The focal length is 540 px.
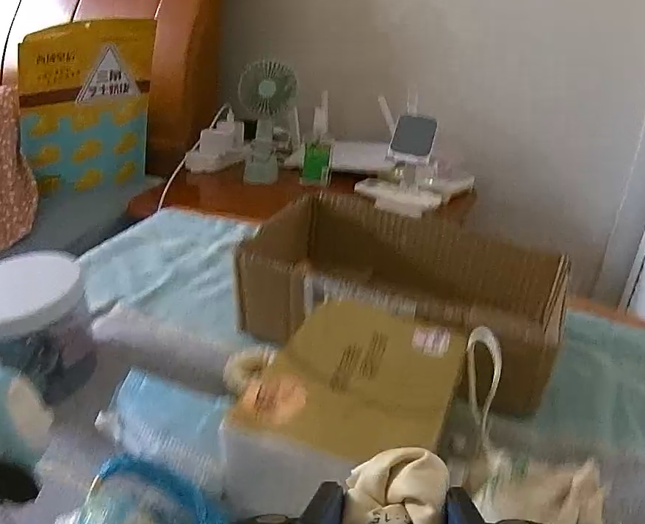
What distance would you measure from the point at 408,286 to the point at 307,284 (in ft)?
0.468

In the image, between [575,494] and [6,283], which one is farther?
[6,283]

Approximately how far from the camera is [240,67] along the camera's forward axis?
1.119 metres

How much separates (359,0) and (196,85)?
0.344 meters

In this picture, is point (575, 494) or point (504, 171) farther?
point (504, 171)

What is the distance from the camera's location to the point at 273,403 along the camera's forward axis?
24.9cm

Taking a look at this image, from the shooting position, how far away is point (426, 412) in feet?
0.816

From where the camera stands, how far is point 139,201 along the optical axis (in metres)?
0.845

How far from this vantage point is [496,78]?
939mm

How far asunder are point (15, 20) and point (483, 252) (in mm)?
1346

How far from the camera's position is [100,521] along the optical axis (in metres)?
0.214

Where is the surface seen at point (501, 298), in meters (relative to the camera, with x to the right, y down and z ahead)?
(0.148, 0.027, 0.438)

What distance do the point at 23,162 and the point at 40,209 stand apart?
0.092 meters

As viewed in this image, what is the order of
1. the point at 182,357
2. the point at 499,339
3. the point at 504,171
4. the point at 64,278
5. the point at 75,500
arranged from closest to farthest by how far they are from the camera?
the point at 75,500
the point at 499,339
the point at 64,278
the point at 182,357
the point at 504,171

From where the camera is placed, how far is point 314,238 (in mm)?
496

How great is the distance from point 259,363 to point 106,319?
0.150 m

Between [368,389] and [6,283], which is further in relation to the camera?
[6,283]

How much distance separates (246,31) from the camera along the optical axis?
1.085 meters

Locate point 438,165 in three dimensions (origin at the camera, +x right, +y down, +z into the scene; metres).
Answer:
(0.197, -0.172, 0.934)

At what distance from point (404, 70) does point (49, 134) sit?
0.652 m

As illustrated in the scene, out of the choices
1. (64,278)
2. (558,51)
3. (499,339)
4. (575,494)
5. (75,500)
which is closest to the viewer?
(575,494)

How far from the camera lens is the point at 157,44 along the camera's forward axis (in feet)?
3.131

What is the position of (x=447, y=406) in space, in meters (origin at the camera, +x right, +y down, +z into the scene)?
(0.061, 0.070, 0.256)
